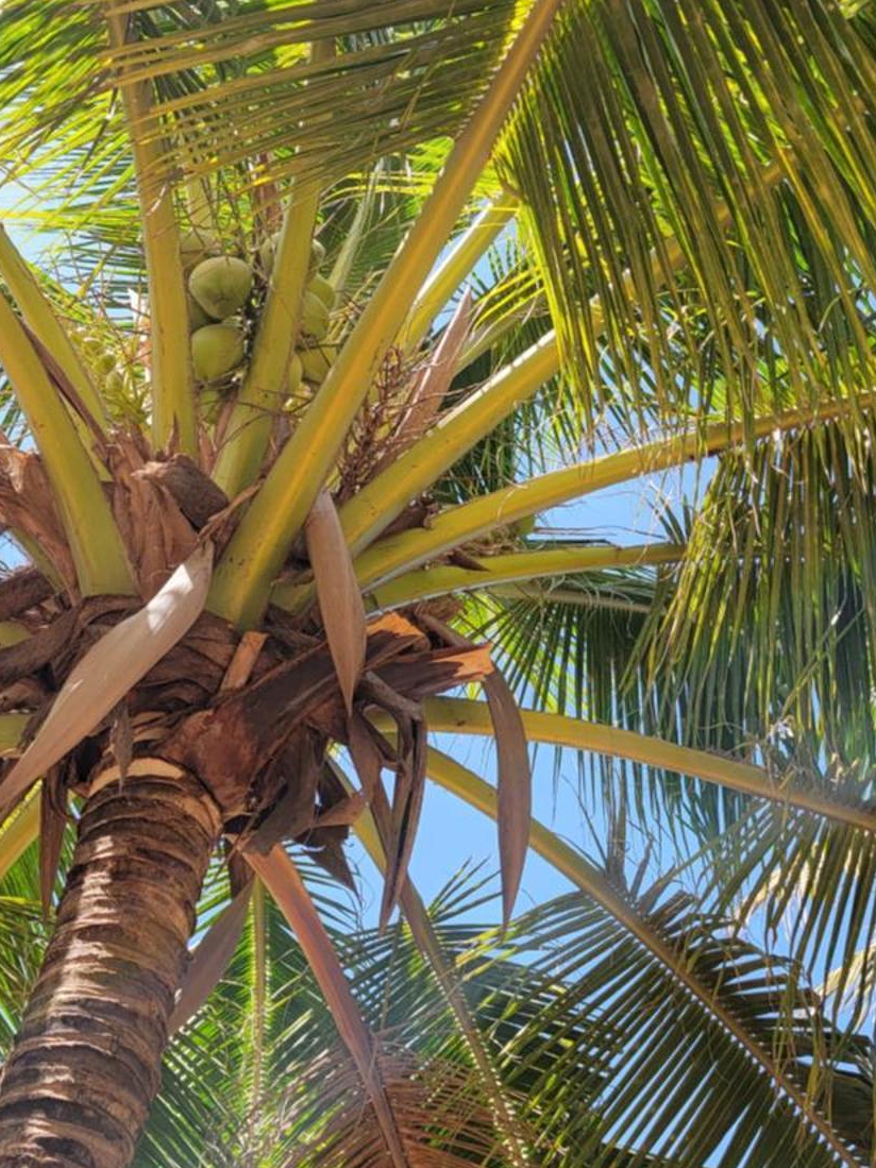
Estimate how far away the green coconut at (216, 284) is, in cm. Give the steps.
Opposite edges: (186, 288), (254, 288)
Actual size: about 16.3 cm
Size in pixels = 254 - 186 = 68 px
Focal length: about 1890 px
Depth = focal length * actual size / size in pixels = 1890 * 16.3 / 68 = 453.0 cm
